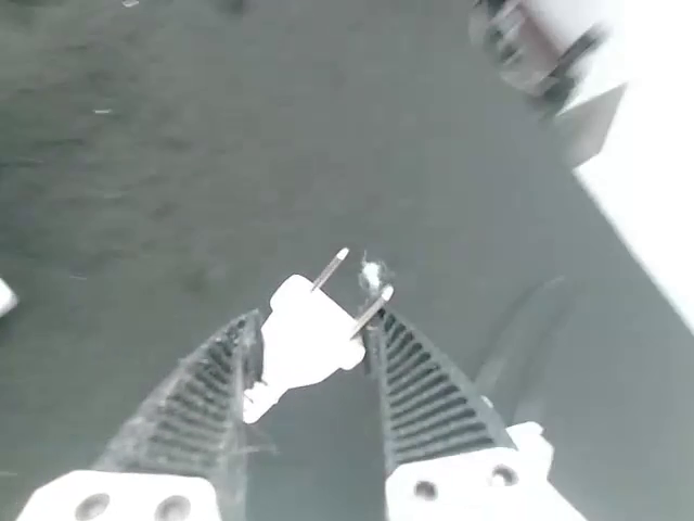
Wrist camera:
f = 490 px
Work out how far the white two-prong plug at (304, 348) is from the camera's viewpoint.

118 millimetres

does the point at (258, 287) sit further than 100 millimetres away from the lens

Yes

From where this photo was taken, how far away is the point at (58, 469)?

206 millimetres

